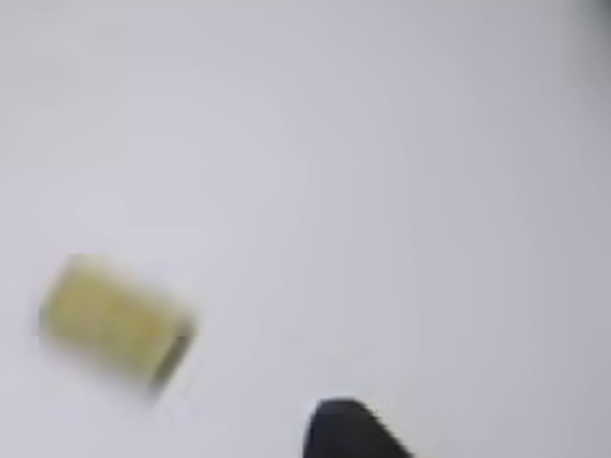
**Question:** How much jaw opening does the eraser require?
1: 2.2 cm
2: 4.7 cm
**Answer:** 1

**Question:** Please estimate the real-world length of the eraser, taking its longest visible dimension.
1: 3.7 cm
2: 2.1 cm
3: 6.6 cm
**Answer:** 1

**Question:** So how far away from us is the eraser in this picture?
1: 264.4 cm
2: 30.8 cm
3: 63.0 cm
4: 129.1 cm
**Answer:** 2

